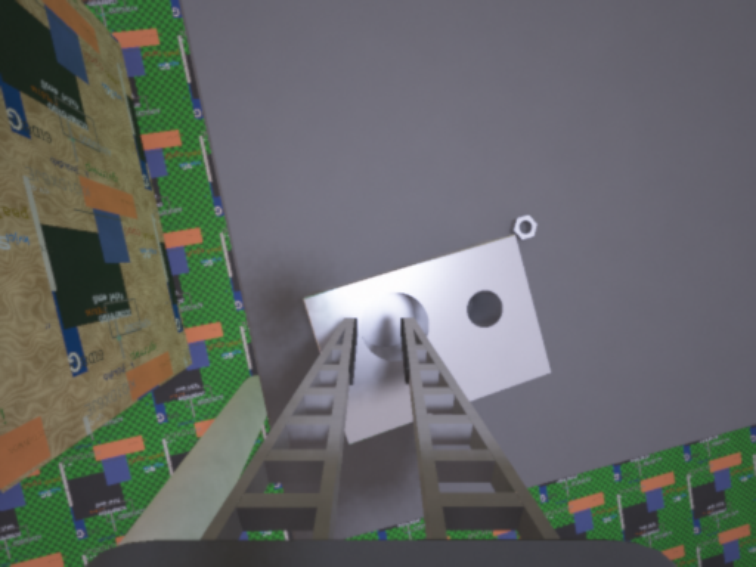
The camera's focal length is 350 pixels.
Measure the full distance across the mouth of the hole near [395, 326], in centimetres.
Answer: approximately 3.4 cm
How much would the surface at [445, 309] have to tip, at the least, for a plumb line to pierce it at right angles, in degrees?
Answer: approximately 0 degrees
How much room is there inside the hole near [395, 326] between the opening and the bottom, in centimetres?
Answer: approximately 3.1 cm
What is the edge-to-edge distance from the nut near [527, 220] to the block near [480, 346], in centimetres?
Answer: approximately 1.7 cm
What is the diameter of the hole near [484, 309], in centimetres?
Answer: approximately 1.9 cm
